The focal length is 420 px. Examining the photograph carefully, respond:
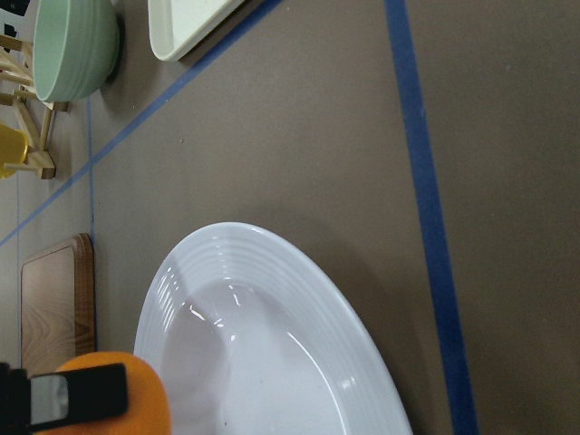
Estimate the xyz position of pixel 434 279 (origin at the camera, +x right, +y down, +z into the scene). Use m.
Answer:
(0.056, 0.025, 0.164)

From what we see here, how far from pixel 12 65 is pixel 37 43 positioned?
7.54 inches

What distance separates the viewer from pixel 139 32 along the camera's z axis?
1.258ft

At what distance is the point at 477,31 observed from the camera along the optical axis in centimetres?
15.5

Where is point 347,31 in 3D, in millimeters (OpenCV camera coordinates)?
(28, -89, 201)

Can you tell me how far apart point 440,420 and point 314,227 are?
0.329 feet

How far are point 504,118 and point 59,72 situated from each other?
1.224ft

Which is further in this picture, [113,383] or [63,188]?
[63,188]

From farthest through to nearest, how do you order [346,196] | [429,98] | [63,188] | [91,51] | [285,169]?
[63,188] > [91,51] > [285,169] > [346,196] > [429,98]

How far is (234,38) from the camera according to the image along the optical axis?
0.271m

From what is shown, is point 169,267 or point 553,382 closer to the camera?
point 553,382

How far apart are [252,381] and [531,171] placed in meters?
0.172

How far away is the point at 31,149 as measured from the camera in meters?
0.593

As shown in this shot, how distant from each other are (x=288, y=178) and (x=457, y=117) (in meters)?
0.096

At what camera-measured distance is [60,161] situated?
56.1 centimetres

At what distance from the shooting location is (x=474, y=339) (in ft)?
0.496

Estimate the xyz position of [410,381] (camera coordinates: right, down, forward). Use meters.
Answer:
(0.049, 0.067, 0.169)

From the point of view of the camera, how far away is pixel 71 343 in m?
0.451

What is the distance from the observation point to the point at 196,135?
302 millimetres

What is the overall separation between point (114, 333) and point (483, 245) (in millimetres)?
361

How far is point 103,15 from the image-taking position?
1.255 feet

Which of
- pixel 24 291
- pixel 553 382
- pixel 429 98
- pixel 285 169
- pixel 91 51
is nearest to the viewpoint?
pixel 553 382

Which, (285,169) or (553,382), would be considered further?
(285,169)
